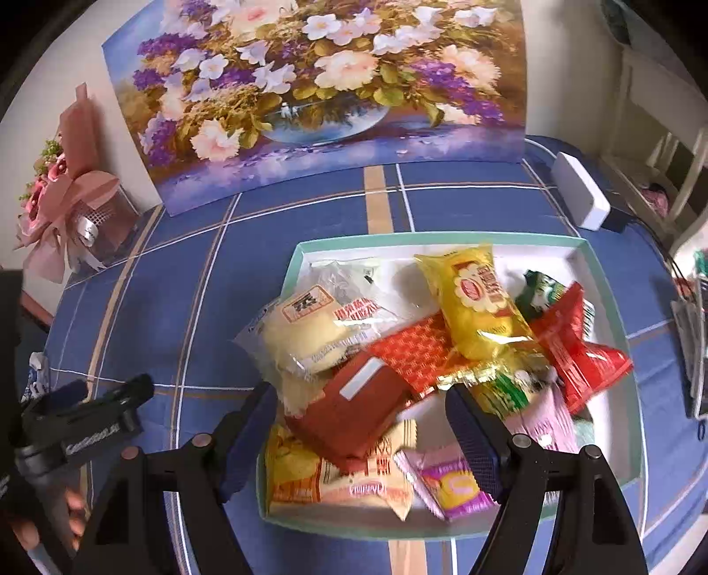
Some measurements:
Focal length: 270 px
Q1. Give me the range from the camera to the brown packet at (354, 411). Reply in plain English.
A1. Relative to the camera, the brown packet at (354, 411) sits at a depth of 0.145 m.

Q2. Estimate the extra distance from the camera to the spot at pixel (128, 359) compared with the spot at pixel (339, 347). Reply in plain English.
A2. In this image, the spot at pixel (128, 359) is behind the spot at pixel (339, 347) by roughly 0.090 m.

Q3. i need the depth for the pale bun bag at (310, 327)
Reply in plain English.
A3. The z-distance from the camera to the pale bun bag at (310, 327) is 0.157 m.

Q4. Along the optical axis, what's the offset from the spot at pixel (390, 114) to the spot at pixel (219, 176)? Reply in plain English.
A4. The depth offset of the spot at pixel (219, 176) relative to the spot at pixel (390, 114) is 0.061 m.

